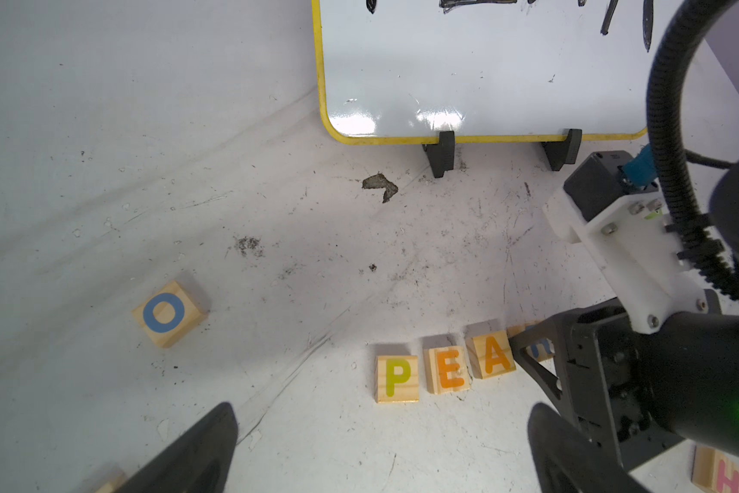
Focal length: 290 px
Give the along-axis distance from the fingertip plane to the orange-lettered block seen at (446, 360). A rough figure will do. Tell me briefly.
10 centimeters ahead.
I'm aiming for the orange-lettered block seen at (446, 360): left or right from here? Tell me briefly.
Right, judging by the image.
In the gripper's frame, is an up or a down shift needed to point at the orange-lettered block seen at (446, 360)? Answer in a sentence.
Move down.
